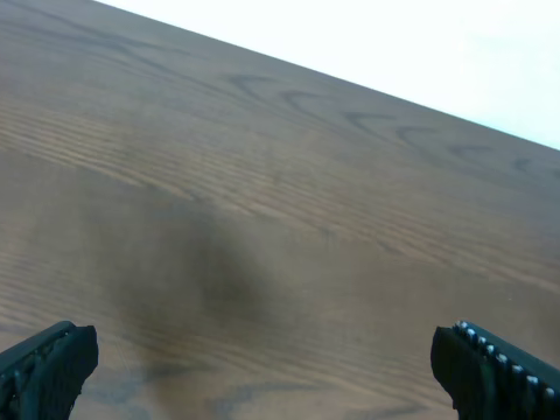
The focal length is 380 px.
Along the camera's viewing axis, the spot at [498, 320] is 19.0 in out.
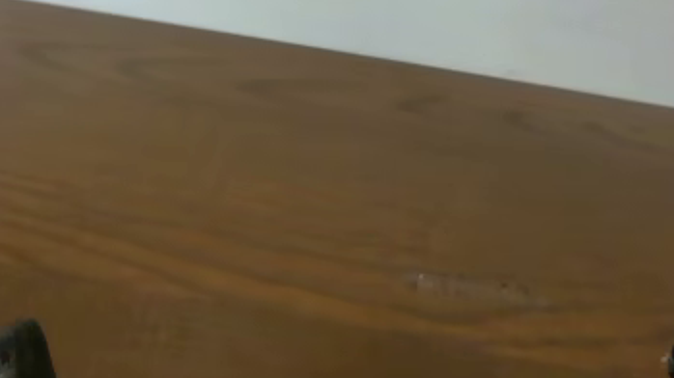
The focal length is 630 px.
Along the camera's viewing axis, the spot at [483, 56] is 23.7 in out.
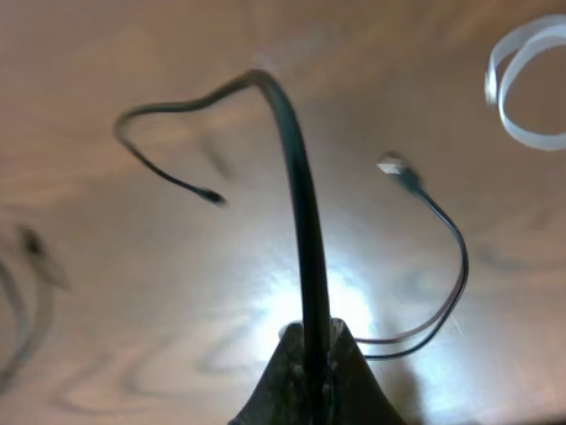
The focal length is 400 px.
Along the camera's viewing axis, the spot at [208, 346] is 17.0 in out.
